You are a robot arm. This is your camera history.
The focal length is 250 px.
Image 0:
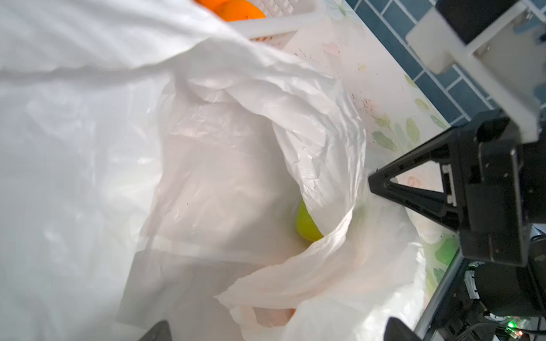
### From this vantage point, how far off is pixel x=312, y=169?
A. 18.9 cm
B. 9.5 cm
A. 18.9 cm

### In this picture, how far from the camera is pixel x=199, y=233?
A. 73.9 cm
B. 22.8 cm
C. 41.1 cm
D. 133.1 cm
B. 22.8 cm

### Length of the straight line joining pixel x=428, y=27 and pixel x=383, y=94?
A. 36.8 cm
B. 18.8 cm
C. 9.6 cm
A. 36.8 cm

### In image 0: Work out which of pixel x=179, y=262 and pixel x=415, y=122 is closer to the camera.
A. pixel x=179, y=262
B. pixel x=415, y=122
A. pixel x=179, y=262

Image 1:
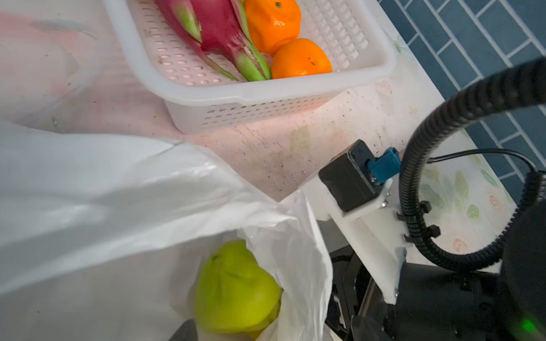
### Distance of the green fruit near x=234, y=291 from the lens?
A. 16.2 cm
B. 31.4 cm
A. 16.2 cm

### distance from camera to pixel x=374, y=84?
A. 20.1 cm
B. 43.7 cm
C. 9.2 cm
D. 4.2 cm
B. 43.7 cm

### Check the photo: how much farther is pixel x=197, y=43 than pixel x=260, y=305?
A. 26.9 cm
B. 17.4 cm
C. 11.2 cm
C. 11.2 cm

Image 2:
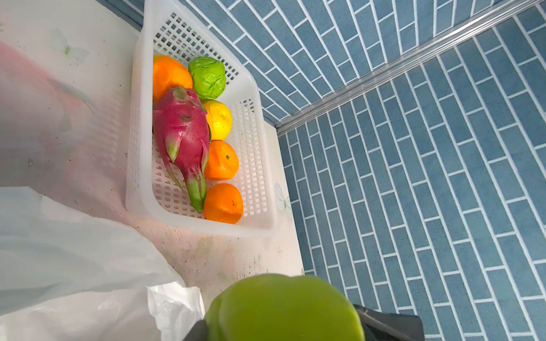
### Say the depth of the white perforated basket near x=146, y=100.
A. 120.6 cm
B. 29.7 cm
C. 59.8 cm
B. 29.7 cm

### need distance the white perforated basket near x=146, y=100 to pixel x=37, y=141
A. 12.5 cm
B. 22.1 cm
A. 12.5 cm

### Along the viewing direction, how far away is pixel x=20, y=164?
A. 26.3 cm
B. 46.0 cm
A. 26.3 cm

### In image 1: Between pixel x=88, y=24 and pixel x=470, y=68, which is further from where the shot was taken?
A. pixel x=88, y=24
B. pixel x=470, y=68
B. pixel x=470, y=68

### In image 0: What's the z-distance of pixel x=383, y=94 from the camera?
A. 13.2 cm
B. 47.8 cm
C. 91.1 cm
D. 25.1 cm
B. 47.8 cm

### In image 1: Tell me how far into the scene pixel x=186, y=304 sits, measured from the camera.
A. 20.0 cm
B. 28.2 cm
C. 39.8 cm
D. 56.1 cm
A. 20.0 cm

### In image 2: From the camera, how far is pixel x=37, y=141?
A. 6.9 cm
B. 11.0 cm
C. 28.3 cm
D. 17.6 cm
C. 28.3 cm

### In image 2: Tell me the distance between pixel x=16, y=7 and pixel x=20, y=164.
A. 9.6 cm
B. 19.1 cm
B. 19.1 cm

